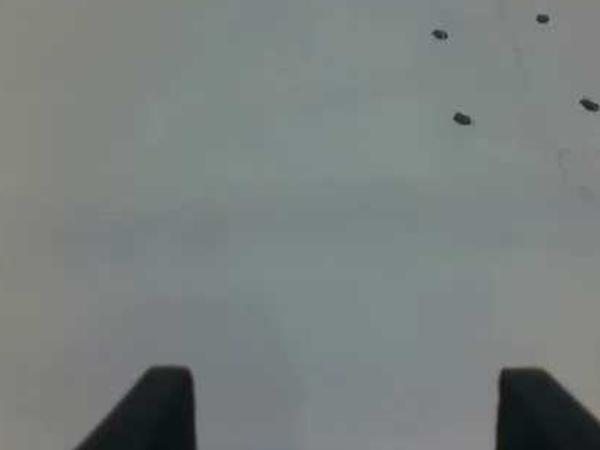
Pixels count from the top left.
What's the z-distance of pixel (457, 230) from the camera? No need to be exact. Say it as you would aloud.
Thirty-seven centimetres.
What's the z-distance of pixel (386, 233) from the camera? No need to be exact. Say it as you would aloud.
Thirty-seven centimetres.
i need the depth for pixel (370, 129)
No need to be exact. Say it as you would aloud.
Forty centimetres.
Please tell me the depth of pixel (325, 360) as seen from the camera. No need to be exact. Say it as you would aloud.
Thirty-three centimetres.
Find which of pixel (394, 87) and pixel (148, 307) lies farther from the camera.
Pixel (394, 87).
What is the distance between the camera and pixel (341, 382)? No need to be exact. Say it as you would aloud.
Thirty-three centimetres.
